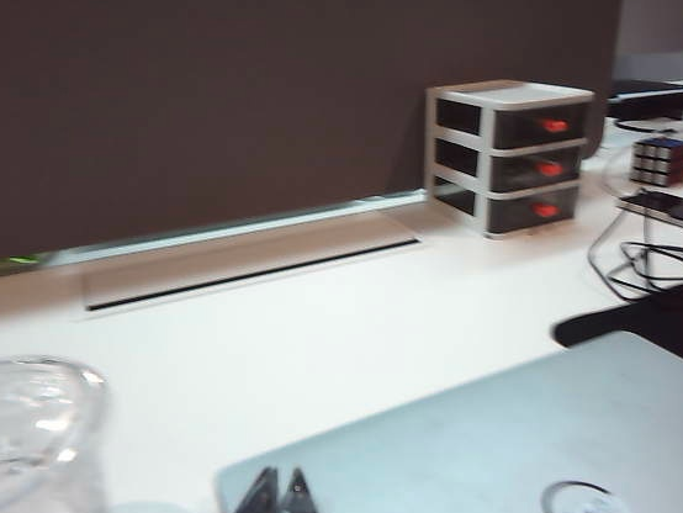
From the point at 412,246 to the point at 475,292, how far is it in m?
0.135

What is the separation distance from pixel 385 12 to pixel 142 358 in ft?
1.590

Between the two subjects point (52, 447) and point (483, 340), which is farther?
point (483, 340)

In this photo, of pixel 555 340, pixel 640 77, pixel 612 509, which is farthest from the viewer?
pixel 640 77

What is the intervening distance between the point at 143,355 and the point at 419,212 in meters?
0.434

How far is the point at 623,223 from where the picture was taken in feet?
2.290

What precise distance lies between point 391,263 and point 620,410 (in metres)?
0.307

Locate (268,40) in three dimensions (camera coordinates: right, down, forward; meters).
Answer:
(-0.082, -0.243, 0.634)

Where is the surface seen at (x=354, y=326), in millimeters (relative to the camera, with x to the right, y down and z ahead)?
(11, 62, 492)

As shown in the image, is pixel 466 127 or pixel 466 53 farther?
pixel 466 53

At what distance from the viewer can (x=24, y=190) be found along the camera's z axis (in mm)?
592

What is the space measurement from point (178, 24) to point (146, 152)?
0.459ft

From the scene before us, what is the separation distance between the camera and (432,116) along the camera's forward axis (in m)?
0.736

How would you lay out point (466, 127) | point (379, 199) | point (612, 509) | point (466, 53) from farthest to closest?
point (379, 199), point (466, 53), point (466, 127), point (612, 509)

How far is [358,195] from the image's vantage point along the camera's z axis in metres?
0.755

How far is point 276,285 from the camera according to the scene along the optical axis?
0.572 meters

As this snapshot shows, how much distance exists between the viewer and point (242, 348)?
465 millimetres

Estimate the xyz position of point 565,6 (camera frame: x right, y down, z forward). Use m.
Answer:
(0.305, -0.340, 0.776)

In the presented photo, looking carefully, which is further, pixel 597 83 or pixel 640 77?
pixel 640 77

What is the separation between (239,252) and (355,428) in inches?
14.37

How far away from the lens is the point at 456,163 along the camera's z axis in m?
0.707

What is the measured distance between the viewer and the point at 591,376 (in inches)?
14.86

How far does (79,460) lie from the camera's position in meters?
0.186
